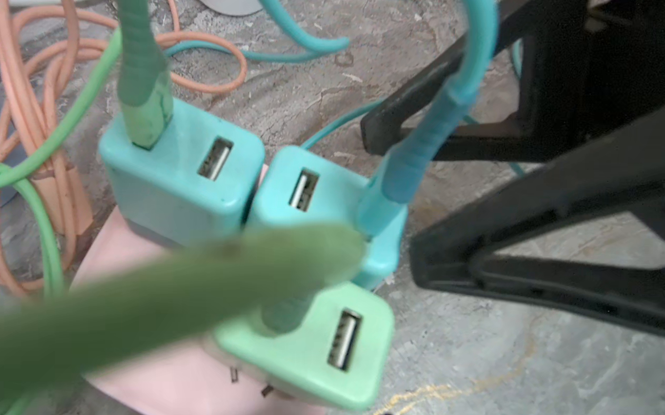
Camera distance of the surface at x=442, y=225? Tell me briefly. Roughly 91 millimeters from the viewpoint.
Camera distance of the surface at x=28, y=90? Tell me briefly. Roughly 100 millimeters from the viewpoint.
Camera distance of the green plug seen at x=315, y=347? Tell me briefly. Roughly 77 millimeters from the viewpoint.
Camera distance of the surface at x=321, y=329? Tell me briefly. Roughly 79 millimeters from the viewpoint.
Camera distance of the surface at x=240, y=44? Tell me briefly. Roughly 213 millimeters from the viewpoint.
